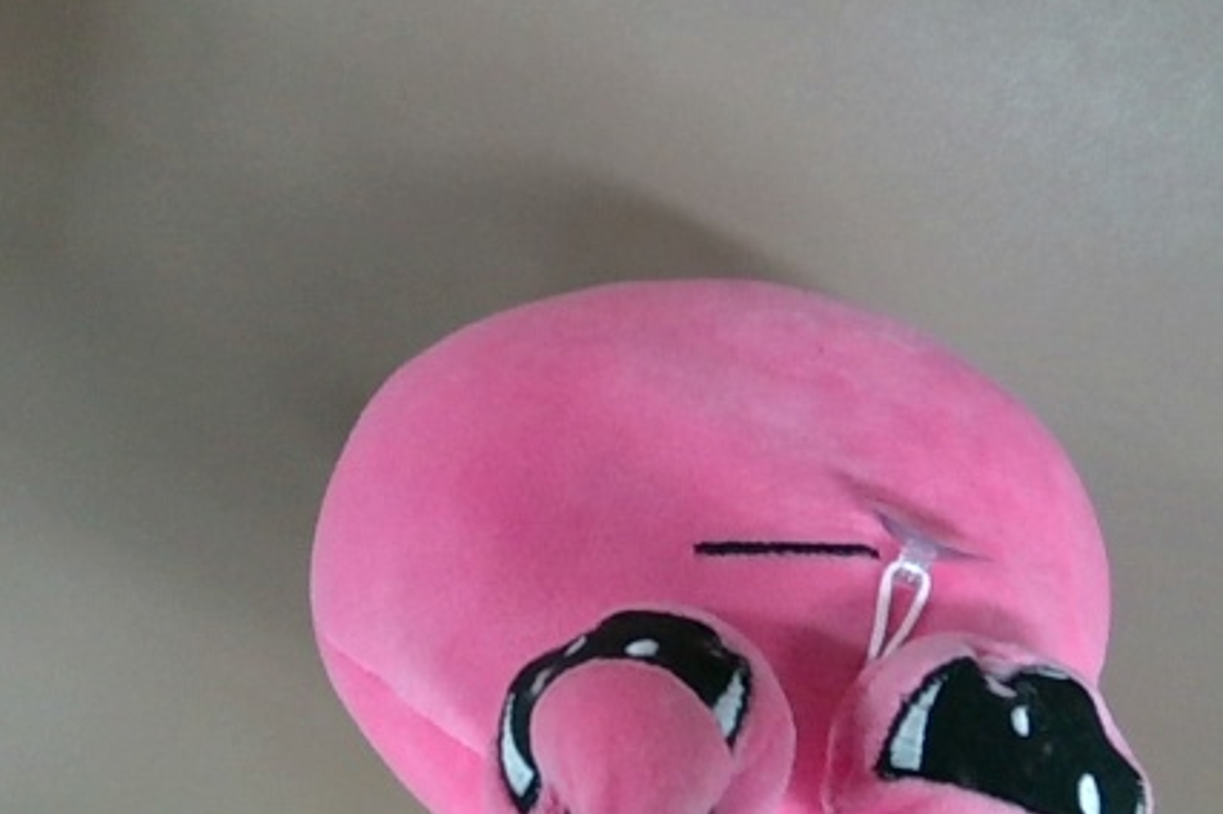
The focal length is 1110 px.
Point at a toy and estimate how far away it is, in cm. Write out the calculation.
Position in the image: (683, 557)
Edges: (328, 495), (1107, 709)
Apparent size = √((1107 - 328)² + (709 - 495)²) = 808 px
True size ≈ 15.7 cm
Depth = focal length · true size / apparent size = 1110 · 15.7 / 808 = 21.6 cm
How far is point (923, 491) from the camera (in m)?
0.22
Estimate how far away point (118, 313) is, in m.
0.50
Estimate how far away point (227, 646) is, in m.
0.55
